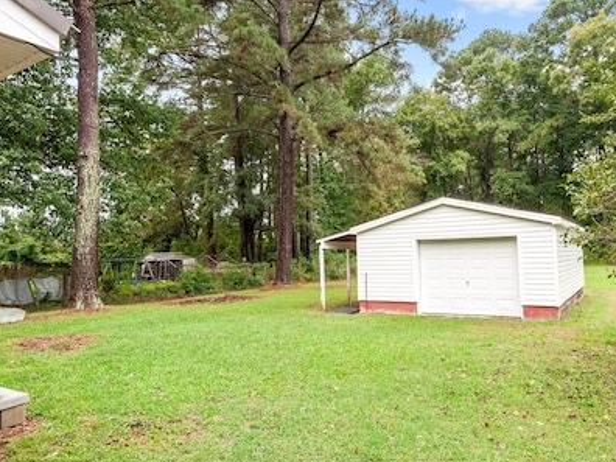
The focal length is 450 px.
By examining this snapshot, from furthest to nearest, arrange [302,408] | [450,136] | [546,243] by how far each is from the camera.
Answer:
[450,136] → [546,243] → [302,408]

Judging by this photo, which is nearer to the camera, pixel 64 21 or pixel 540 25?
pixel 64 21

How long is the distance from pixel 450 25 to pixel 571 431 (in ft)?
47.6

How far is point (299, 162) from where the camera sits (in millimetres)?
29649

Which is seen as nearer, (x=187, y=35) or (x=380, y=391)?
(x=380, y=391)

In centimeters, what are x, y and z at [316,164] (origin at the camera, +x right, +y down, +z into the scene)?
(76, -445, 2989)

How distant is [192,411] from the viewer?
460 centimetres

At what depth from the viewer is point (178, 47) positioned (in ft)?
55.9

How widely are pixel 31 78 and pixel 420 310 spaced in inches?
585

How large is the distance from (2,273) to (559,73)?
2806 cm

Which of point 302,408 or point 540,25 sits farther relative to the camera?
point 540,25

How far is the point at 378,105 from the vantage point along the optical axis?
90.4 ft

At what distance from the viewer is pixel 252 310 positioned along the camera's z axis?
12.0 metres

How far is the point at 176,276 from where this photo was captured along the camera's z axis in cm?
2435

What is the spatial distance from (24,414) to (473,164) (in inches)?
1204

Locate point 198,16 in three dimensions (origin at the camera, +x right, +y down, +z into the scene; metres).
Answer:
(-3.06, -6.24, 13.60)

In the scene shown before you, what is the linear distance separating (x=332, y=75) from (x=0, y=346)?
14.4m

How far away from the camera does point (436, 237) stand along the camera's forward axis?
394 inches

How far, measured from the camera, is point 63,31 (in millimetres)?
2382

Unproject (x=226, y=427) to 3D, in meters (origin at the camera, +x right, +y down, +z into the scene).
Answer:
(-0.69, 1.74, 4.13)

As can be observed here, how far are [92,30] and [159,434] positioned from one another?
39.9 ft

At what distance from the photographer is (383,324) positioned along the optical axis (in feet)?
29.6

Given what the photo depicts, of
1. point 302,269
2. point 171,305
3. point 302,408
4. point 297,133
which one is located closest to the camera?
point 302,408
